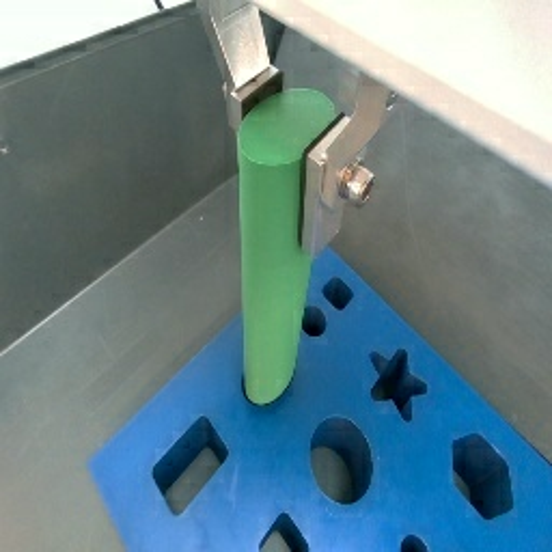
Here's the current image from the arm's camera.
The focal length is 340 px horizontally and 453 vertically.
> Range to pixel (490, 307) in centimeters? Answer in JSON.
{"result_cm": 29.8}
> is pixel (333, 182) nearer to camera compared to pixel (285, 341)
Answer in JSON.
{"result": true}
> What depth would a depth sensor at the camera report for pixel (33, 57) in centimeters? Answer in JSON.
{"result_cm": 25.2}
